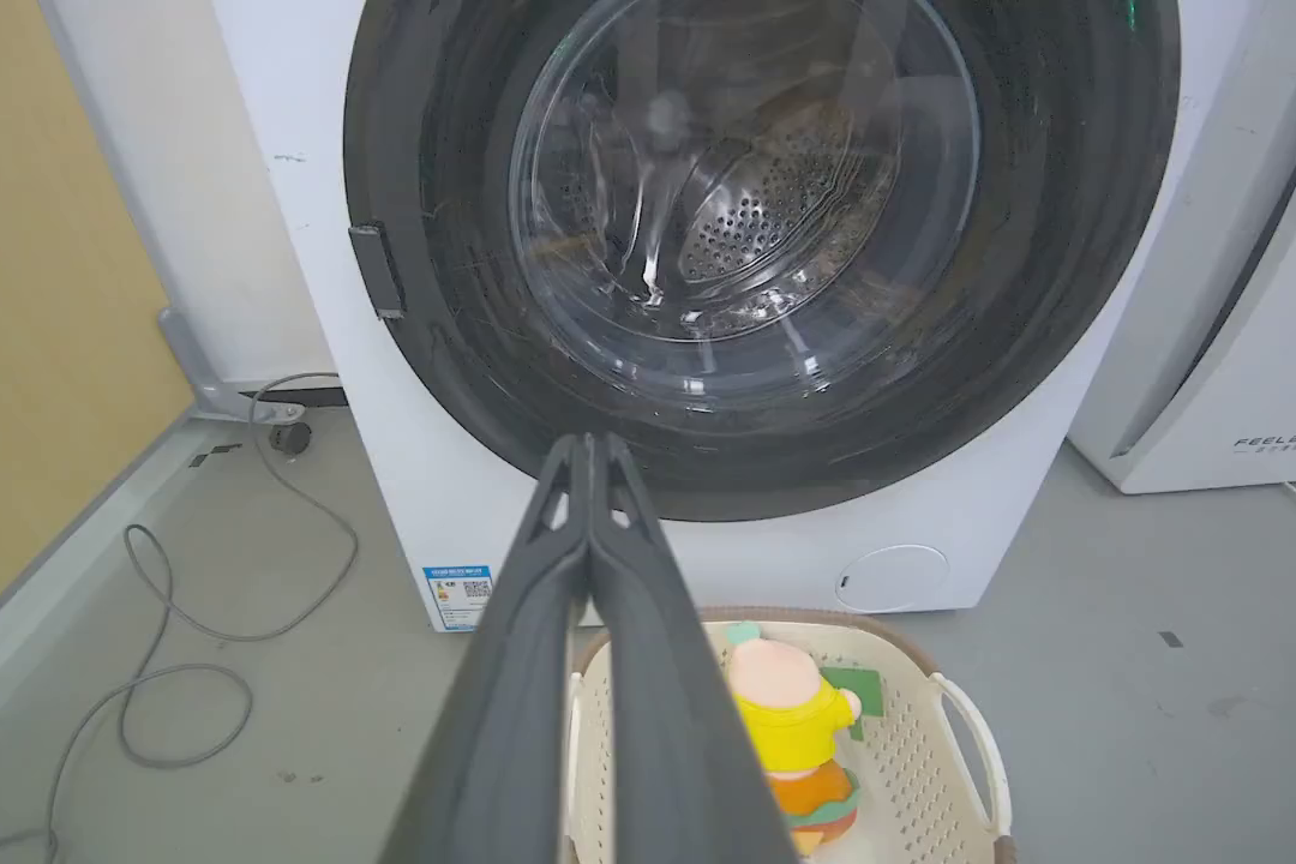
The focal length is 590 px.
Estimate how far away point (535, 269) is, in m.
0.430
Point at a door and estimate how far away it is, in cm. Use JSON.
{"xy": [441, 361], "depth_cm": 42.2}
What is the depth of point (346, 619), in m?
0.732
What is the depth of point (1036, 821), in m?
0.491
